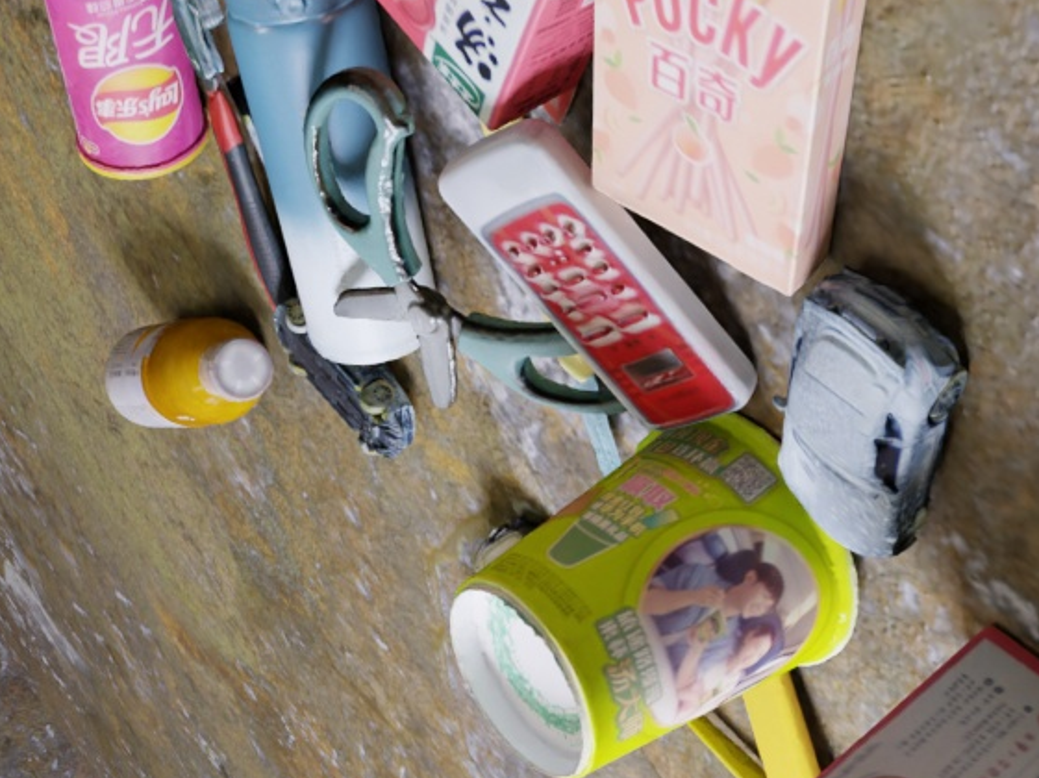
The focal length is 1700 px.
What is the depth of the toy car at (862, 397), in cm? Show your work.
Opposite edges: (899, 293), (825, 533)
Real span across the line of sight ≈ 8.3 cm
Span in pixels = √((899 − 825)² + (533 − 293)²) = 251 px
Depth = focal length × real span ÷ span in pixels = 1700 × 8.3 ÷ 251 = 56.2 cm
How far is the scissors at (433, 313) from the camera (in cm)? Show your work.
Opposite edges: (358, 68), (607, 421)
Real span across the line of sight ≈ 17.3 cm
Span in pixels = √((607 − 358)² + (421 − 68)²) = 432 px
Depth = focal length × real span ÷ span in pixels = 1700 × 17.3 ÷ 432 = 68.1 cm
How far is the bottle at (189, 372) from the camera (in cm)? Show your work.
Opposite edges: (105, 375), (274, 369)
Real span across the line of sight ≈ 10.5 cm
Span in pixels = √((274 − 105)² + (375 − 369)²) = 169 px
Depth = focal length × real span ÷ span in pixels = 1700 × 10.5 ÷ 169 = 105.6 cm
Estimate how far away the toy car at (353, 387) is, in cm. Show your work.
Opposite edges: (286, 303), (407, 447)
Real span across the line of sight ≈ 10.0 cm
Span in pixels = √((407 − 286)² + (447 − 303)²) = 188 px
Depth = focal length × real span ÷ span in pixels = 1700 × 10.0 ÷ 188 = 90.4 cm
